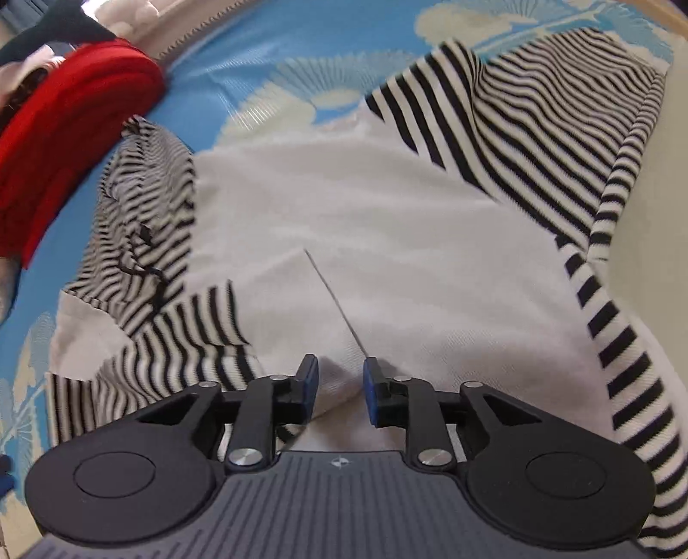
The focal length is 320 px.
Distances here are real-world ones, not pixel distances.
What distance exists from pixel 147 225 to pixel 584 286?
15.24 inches

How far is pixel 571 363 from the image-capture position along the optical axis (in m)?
0.134

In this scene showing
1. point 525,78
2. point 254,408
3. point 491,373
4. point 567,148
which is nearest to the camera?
point 254,408

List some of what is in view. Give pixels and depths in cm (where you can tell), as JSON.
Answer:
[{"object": "red blanket", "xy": [64, 125]}, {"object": "folded sleeve", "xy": [180, 344], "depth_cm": 21.8}, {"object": "hood", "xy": [142, 206], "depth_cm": 31.7}]

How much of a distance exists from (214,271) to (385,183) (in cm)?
14.7

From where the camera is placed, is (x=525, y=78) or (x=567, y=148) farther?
(x=525, y=78)

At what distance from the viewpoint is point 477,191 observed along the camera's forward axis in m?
0.191

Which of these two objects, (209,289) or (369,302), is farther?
(209,289)

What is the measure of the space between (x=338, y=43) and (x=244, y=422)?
1.517ft

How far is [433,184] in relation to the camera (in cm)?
20.5

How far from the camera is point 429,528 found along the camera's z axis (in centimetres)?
3.9

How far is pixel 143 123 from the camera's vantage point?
41.7 cm

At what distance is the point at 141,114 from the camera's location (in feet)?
1.681

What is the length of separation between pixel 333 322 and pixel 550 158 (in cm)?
18.6

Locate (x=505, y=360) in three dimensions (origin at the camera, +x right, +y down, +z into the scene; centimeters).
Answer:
(8.5, 3.8, 15.1)

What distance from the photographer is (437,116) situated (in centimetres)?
20.6

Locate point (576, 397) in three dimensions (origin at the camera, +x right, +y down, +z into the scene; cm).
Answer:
(12.0, 5.6, 12.7)

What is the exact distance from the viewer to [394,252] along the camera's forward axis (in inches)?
7.88
